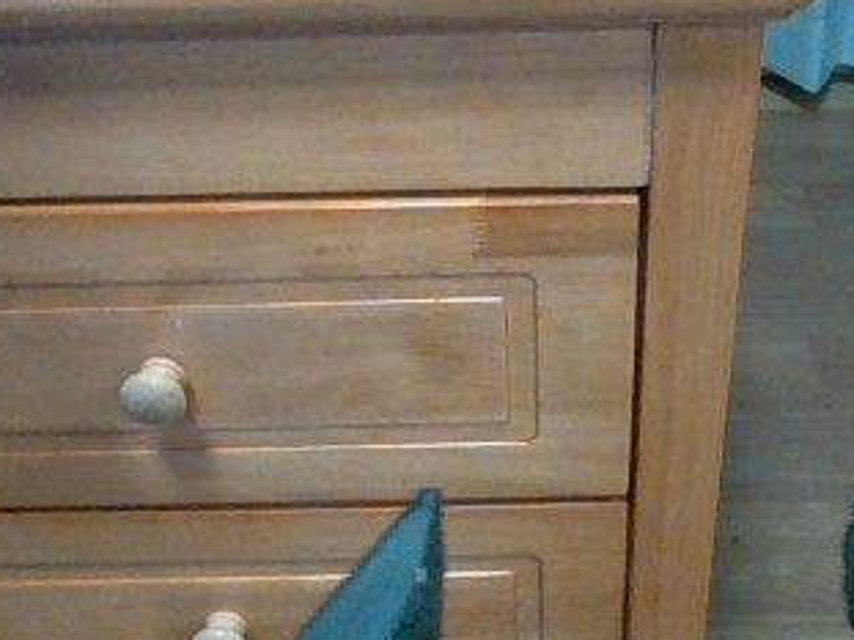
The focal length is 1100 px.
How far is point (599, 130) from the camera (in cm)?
38.7
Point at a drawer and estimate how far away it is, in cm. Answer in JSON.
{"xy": [366, 352], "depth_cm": 43.0}
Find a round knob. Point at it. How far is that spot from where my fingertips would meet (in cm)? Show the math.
Where the fingertips would meet: pixel (622, 517), depth ≈ 10.0 cm
Round knob: pixel (155, 396), depth ≈ 41.5 cm
Ahead = object depth - fingertip depth = 41.5 - 10.0 = 31.5 cm
Right of the fingertips ≈ -15.3 cm
Down from the fingertips ≈ 2.5 cm
Total distance = √(ahead² + right² + down²) = √(31.5² + (-15.3)² + 2.5²) = 35.1 cm
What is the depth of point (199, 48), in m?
0.367
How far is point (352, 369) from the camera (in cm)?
43.4
